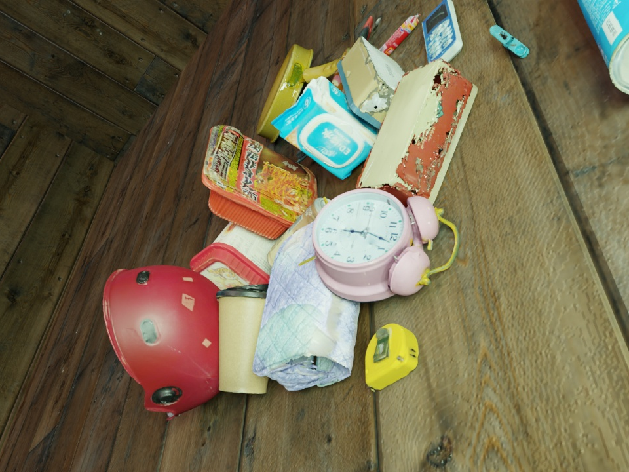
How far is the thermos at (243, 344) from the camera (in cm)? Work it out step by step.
Opposite edges: (241, 286), (243, 393)
True size across the line of sight ≈ 13.9 cm
Apparent size = √((243 − 241)² + (393 − 286)²) = 107 px
Focal length ≈ 600 px
Depth = focal length × true size / apparent size = 600 × 13.9 / 107 = 77.9 cm
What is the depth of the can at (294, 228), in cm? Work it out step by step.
Opposite edges: (325, 196), (267, 260)
True size across the line of sight ≈ 11.7 cm
Apparent size = √((325 − 267)² + (260 − 196)²) = 86 px
Depth = focal length × true size / apparent size = 600 × 11.7 / 86 = 81.6 cm
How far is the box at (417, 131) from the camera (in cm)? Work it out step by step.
Opposite edges: (446, 62), (394, 195)
True size across the line of sight ≈ 16.6 cm
Apparent size = √((446 − 394)² + (195 − 62)²) = 143 px
Depth = focal length × true size / apparent size = 600 × 16.6 / 143 = 69.7 cm
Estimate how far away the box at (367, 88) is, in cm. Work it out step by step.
Opposite edges: (338, 63), (390, 102)
True size across the line of sight ≈ 9.0 cm
Apparent size = √((390 − 338)² + (102 − 63)²) = 65 px
Depth = focal length × true size / apparent size = 600 × 9.0 / 65 = 83.1 cm
